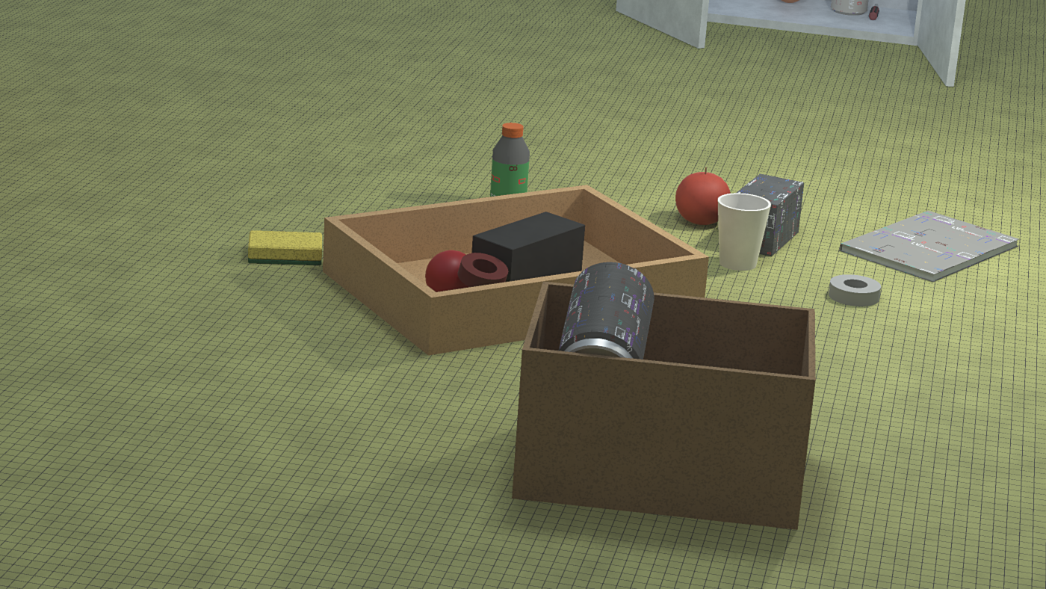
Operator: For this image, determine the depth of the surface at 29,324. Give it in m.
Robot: 2.73 meters
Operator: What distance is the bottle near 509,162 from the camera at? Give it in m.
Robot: 3.19 meters
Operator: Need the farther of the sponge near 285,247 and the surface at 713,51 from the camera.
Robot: The surface at 713,51
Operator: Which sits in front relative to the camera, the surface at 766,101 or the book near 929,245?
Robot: The book near 929,245
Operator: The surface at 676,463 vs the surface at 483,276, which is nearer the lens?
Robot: The surface at 676,463
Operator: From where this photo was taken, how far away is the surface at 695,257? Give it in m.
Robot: 2.87 meters
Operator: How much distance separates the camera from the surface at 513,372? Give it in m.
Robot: 2.68 meters
